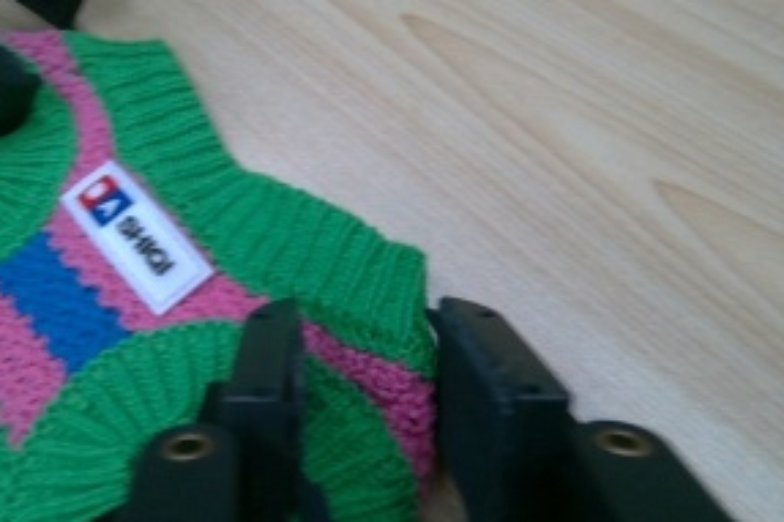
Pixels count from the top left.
Q1. Estimate the white label near (140, 241)'s real width, not how big it looks in the image. Report lengths in mm. Leave out the unit.
A1. 14

Q2. Compute the depth of the white label near (140, 241) in camera coordinates. Report lengths in mm. Leave out the unit.
A2. 124

